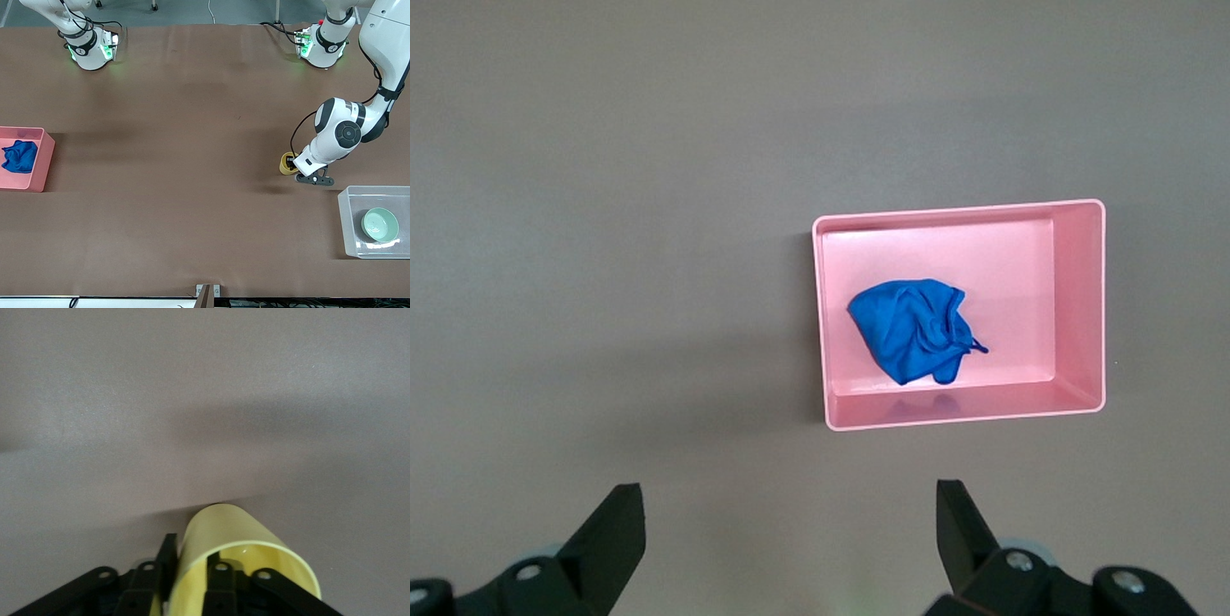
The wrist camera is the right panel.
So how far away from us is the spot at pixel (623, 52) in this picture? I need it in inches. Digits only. 23.8
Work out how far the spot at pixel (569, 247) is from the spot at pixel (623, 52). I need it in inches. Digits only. 9.9
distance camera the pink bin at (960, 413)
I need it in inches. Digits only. 23.3
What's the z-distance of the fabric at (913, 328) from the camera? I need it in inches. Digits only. 24.2
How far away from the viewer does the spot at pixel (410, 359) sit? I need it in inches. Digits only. 25.8
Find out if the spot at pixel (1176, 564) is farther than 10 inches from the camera yes
